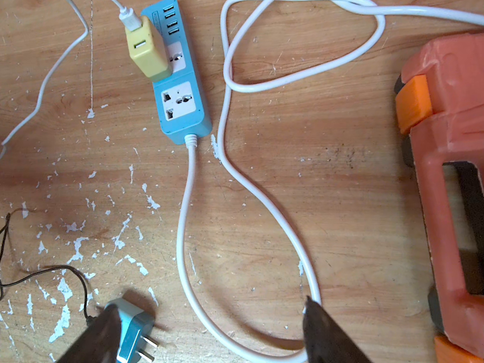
Is the gripper currently to the right of the yellow adapter seen at (145, 43), so that it must move left? Yes.
How far must I translate sideways so my jaws align with the blue power strip seen at (179, 91) in centimeters? Left 3.9cm.
For alignment with the blue power strip seen at (179, 91), how much vertical motion in the tool frame does the gripper need in centimeters? Up 3.2cm.
